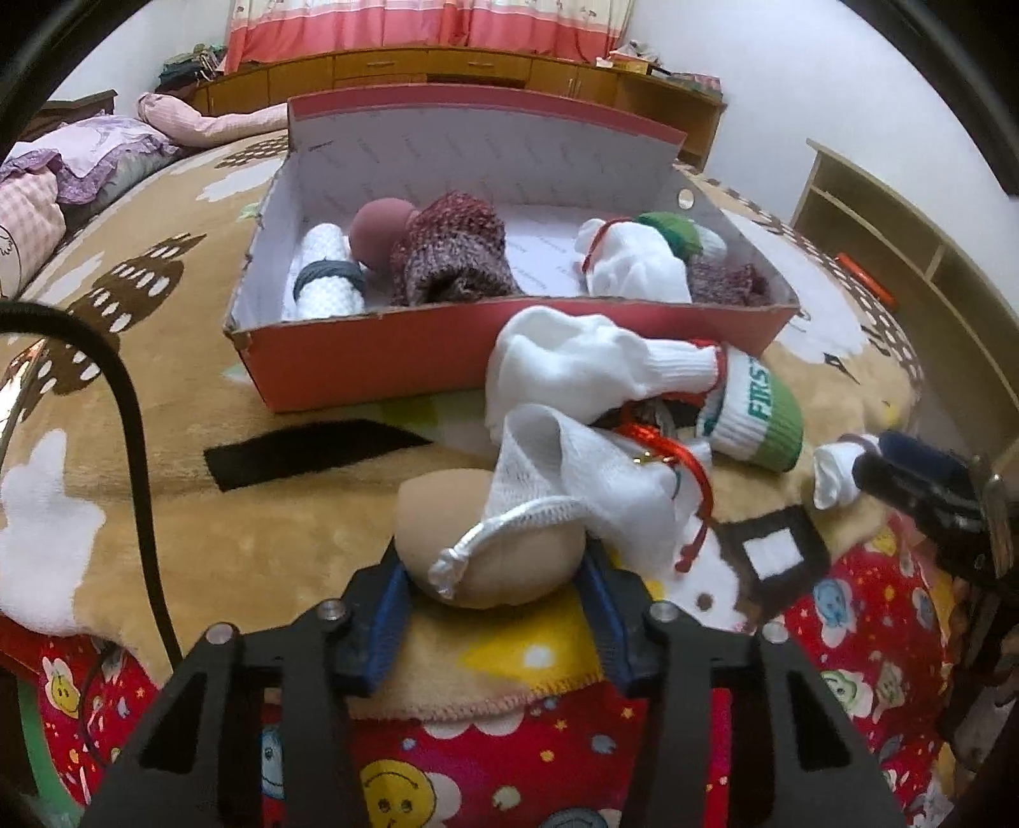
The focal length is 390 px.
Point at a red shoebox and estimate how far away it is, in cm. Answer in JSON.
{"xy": [383, 364], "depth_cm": 13.1}
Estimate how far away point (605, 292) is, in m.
0.17
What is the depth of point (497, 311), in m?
0.12
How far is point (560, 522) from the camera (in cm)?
9.7
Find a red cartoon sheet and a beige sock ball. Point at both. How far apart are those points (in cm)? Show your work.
Red cartoon sheet: pixel (510, 765), depth ≈ 9.0 cm
Beige sock ball: pixel (504, 567), depth ≈ 9.4 cm
Difference across the image ≈ 7.0 cm
Depth difference = 9.4 - 9.0 = 0.4 cm
Straight-line distance = sqrt(difference across the image^2 + depth difference^2) = sqrt(7.0^2 + 0.4^2) = 7.0 cm
